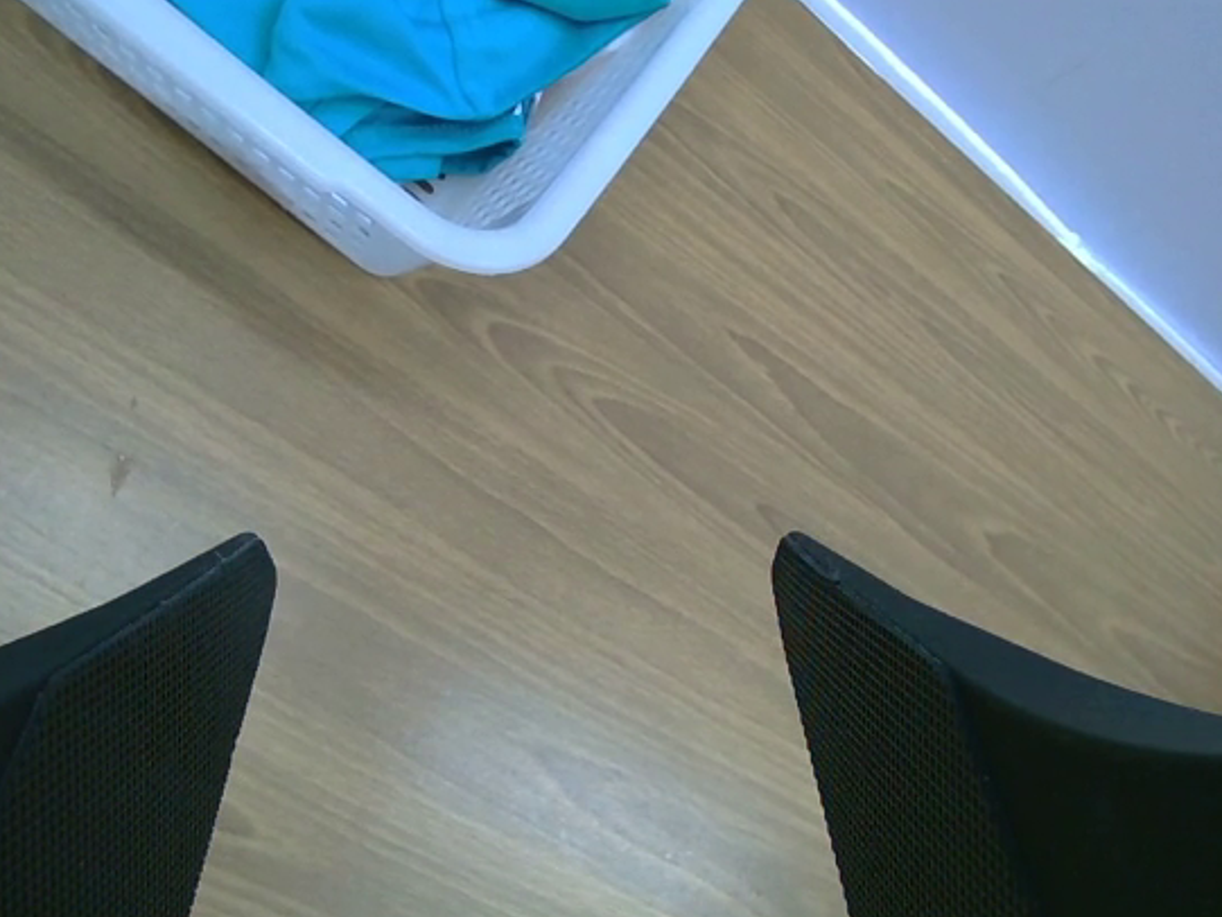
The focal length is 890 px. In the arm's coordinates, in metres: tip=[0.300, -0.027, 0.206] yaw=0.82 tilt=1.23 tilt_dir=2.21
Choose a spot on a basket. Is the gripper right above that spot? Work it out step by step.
Basket: at (437, 233)
Spot straight below the gripper: (296, 648)
Error right in the image ≈ 0.009 m
Error up in the image ≈ 0.110 m
Image right, in the arm's axes = (cos(yaw), sin(yaw)) = (cos(0.82), sin(0.82)) = (0.682, 0.731)
Image up, in the arm's axes = (-sin(yaw), cos(yaw)) = (-0.731, 0.682)
Move = error right * image right + error up * image up = 0.009 * (0.682, 0.731) + 0.110 * (-0.731, 0.682) = (-0.074, 0.082) m
Goal = tip + move = (0.300, -0.027) + (-0.074, 0.082) = (0.226, 0.055) m
Length of the move = sqrt((-0.074)^2 + 0.082^2) = 0.110 m
Lined up (within 0.02 m)? 0.110 >= 0.02, so no
